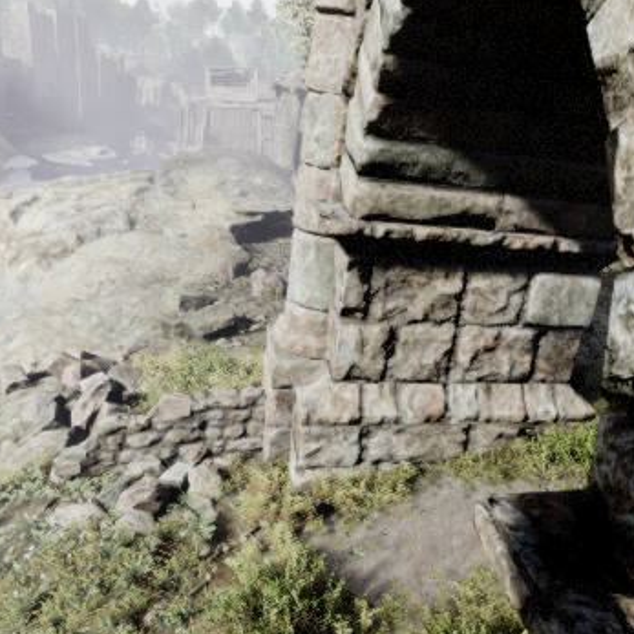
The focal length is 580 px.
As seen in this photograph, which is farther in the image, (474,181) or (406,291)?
(406,291)

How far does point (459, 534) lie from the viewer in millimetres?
4671

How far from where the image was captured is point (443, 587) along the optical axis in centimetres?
423

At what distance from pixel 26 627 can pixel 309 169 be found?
424cm

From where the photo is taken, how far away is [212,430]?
20.7ft

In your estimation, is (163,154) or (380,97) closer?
(380,97)

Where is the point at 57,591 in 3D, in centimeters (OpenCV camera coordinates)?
(-199, 215, 490)

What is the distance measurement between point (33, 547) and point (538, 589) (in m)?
4.99

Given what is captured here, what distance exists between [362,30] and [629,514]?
4.03 m

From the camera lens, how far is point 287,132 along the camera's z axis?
43.7m

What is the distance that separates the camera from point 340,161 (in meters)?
5.13

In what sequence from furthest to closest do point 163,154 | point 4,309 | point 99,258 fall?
point 163,154
point 4,309
point 99,258

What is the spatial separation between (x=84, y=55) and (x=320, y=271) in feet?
282

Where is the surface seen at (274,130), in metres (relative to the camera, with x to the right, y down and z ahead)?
(-2.87, -14.02, 44.74)

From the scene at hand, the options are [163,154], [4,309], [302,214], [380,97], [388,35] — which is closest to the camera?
[388,35]

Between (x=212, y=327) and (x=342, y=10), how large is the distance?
5.81 m

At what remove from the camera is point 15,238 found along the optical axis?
16.7 metres

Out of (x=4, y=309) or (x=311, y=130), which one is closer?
(x=311, y=130)

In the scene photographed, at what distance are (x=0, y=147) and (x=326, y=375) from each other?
44.2 meters

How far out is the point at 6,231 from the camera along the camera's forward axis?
54.8 feet

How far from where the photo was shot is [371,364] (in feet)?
17.8

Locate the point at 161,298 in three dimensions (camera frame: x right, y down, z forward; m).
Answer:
(-2.85, -0.35, 11.57)

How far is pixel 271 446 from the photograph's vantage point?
6.17 meters
